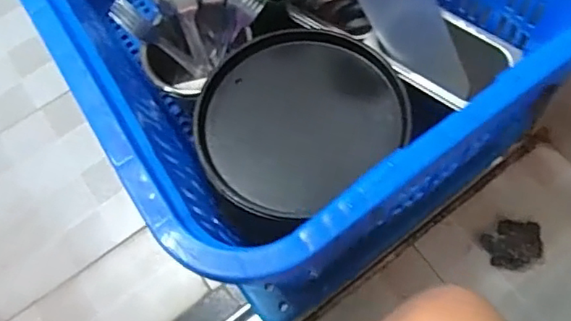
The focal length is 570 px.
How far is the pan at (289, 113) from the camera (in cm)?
64.2
